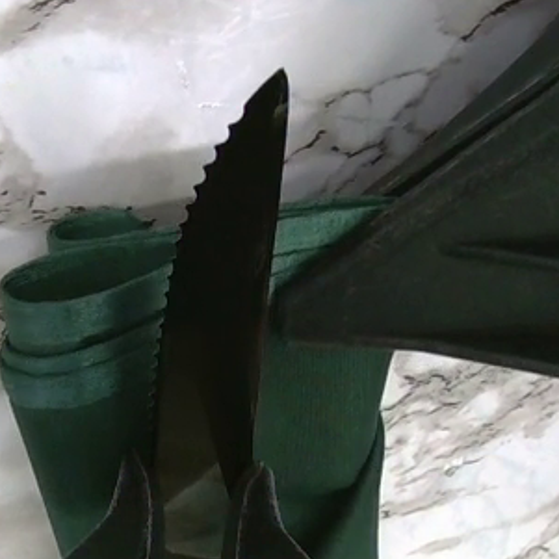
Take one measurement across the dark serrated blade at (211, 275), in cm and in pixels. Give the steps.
Actual size ≈ 1.6 cm
Edge pixels: (173, 271), (267, 281)
Size in the image = √((267 - 173)² + (281 - 271)²) = 95 px
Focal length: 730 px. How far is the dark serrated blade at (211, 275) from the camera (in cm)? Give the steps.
Depth = focal length · actual size / size in the image = 730 · 1.6 / 95 = 12.3 cm
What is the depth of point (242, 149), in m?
0.11
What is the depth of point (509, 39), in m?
0.16
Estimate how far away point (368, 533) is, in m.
0.21
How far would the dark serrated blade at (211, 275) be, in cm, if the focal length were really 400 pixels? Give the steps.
Depth = focal length · actual size / size in the image = 400 · 1.6 / 95 = 6.7 cm
